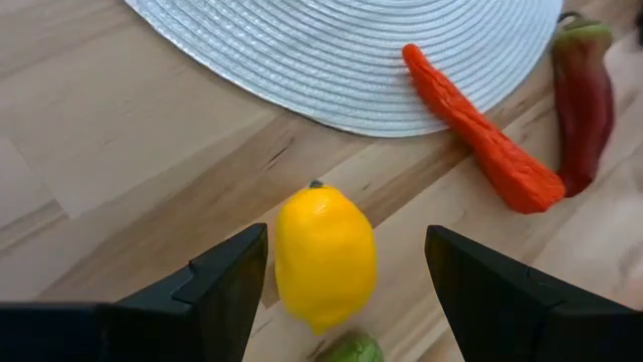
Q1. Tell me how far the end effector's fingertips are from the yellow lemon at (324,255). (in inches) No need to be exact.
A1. Approximately 1 inch

